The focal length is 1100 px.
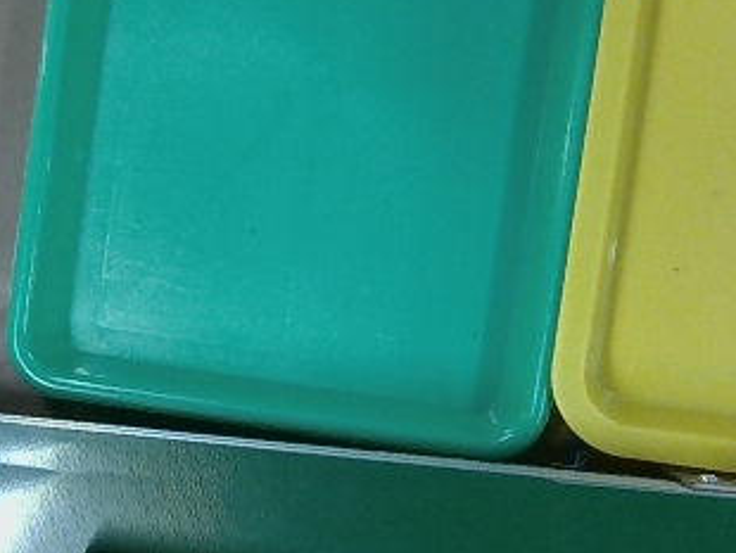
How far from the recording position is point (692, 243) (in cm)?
51.9

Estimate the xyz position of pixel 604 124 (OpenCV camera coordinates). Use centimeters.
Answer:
(10.4, -6.7, 49.8)

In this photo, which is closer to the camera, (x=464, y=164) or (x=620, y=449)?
(x=620, y=449)

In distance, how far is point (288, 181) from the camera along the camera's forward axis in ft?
1.734

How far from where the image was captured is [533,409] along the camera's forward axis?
0.496 m

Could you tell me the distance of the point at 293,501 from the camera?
1.488ft

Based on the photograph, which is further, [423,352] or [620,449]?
[423,352]

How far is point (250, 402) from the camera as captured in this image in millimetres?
510

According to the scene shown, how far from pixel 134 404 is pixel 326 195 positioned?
0.134 metres

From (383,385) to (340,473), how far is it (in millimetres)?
79

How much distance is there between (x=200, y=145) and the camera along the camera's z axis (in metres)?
0.531

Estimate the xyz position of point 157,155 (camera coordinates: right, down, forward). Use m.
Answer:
(-0.100, -0.058, 0.532)

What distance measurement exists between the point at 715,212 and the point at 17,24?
344mm

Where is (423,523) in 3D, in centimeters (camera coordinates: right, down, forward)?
(2.3, 10.2, 45.0)

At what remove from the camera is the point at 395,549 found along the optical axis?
45.0 cm

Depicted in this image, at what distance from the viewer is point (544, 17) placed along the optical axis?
0.526m

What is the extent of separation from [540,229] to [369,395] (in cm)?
11.1

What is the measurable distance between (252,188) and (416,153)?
0.260 feet

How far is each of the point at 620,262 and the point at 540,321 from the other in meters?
0.050

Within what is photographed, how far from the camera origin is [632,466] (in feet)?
1.667
